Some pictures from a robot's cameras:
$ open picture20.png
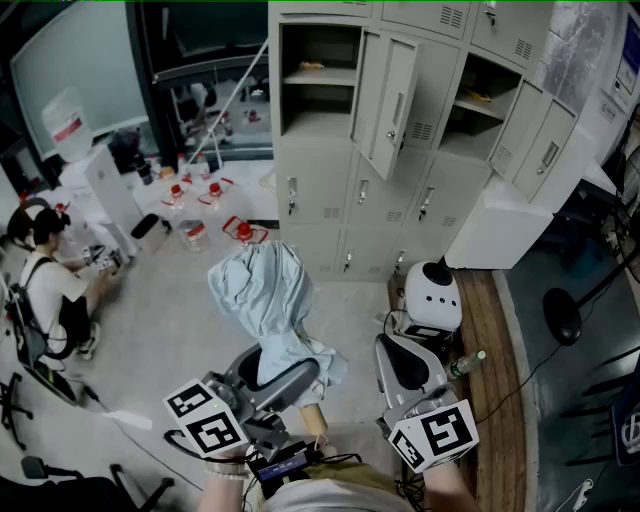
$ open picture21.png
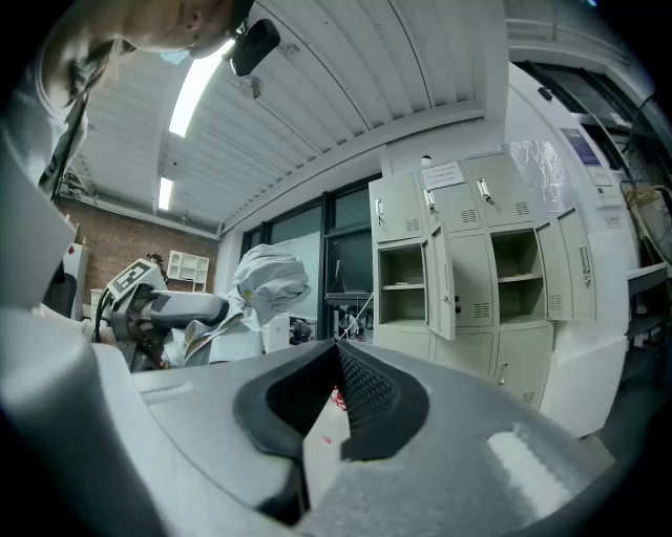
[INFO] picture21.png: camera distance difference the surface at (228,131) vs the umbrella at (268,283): 4 feet
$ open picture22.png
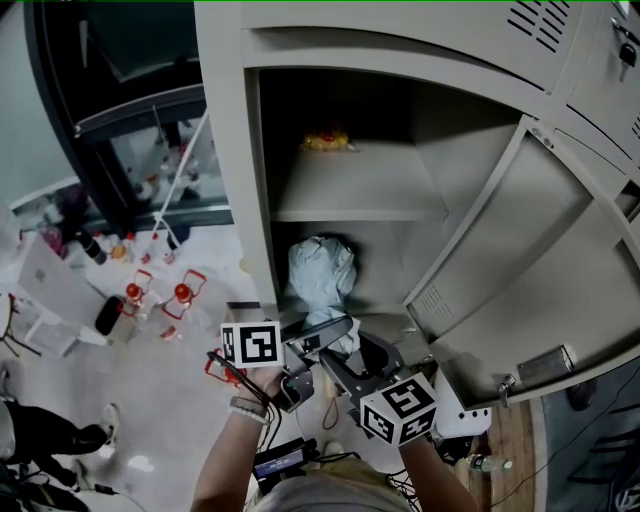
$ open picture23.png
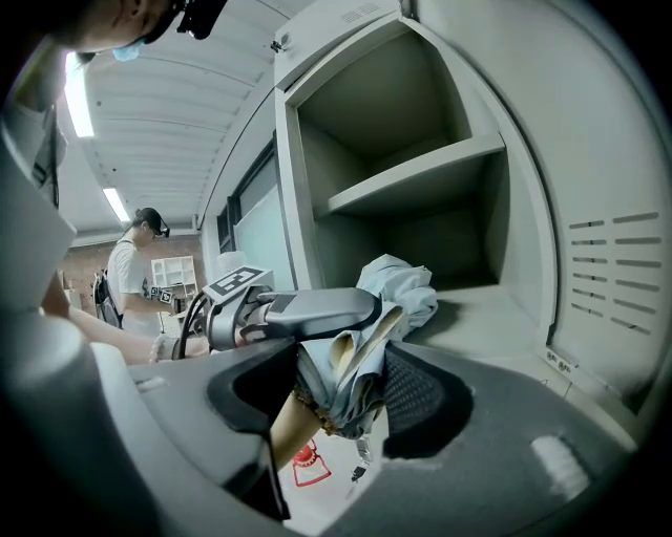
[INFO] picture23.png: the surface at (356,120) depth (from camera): 1 foot
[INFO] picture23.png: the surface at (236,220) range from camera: 8 feet
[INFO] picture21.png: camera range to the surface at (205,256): 12 feet
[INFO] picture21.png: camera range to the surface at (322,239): 7 feet
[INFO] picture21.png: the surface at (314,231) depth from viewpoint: 8 feet
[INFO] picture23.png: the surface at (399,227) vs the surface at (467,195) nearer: the surface at (467,195)
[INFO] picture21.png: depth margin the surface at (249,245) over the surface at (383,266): 9 feet
